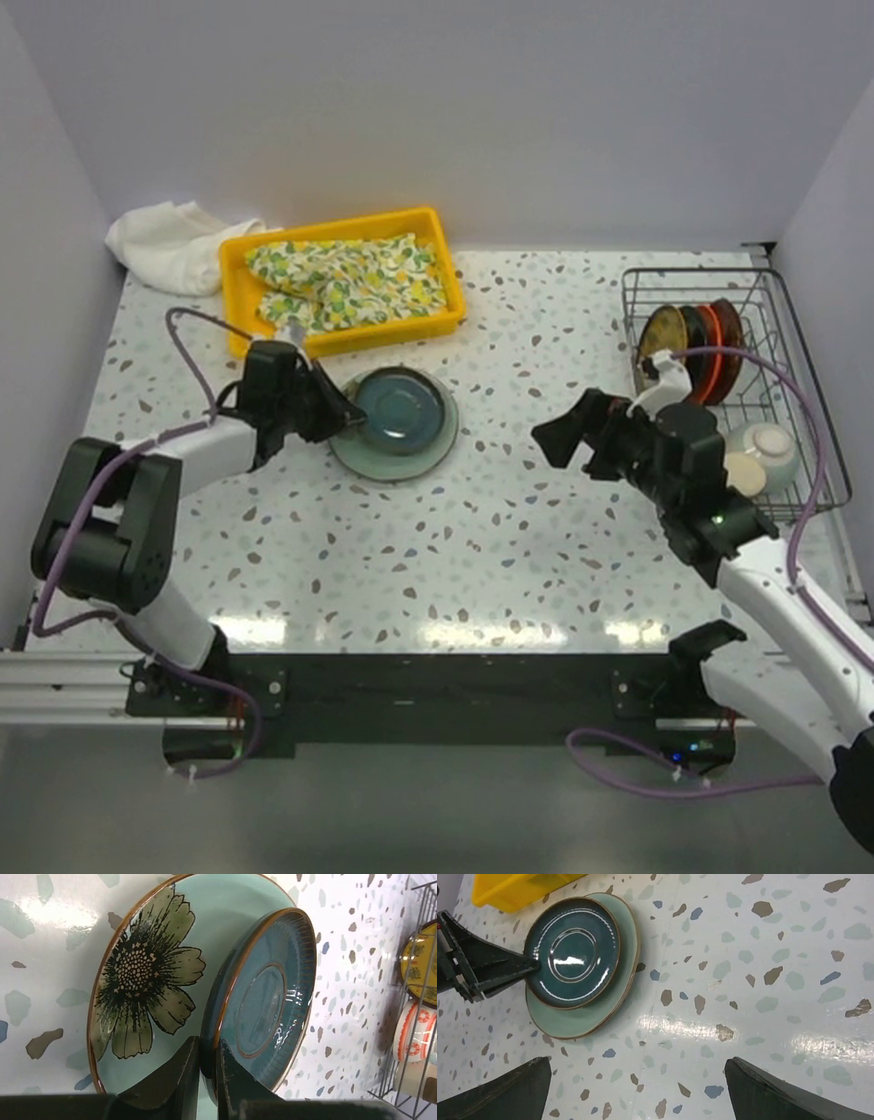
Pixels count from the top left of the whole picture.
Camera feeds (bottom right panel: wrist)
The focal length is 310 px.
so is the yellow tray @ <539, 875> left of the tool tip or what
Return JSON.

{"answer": true}

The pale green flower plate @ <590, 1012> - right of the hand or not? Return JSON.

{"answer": false}

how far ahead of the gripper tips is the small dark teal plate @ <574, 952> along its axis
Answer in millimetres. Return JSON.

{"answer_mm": 236}

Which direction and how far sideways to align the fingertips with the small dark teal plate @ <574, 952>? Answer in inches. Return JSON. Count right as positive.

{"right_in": -3.1}

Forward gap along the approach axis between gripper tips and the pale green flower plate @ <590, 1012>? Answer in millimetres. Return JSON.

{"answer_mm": 176}

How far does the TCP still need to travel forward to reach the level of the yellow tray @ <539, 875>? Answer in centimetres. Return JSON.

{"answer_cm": 37.8}

